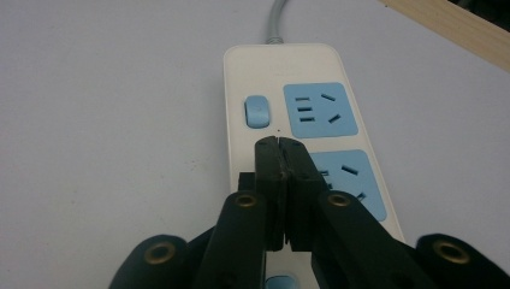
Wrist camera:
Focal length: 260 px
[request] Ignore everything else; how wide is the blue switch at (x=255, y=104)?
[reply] Around 11 mm, I'd say.
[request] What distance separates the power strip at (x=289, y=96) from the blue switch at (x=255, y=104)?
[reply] They're about 19 mm apart.
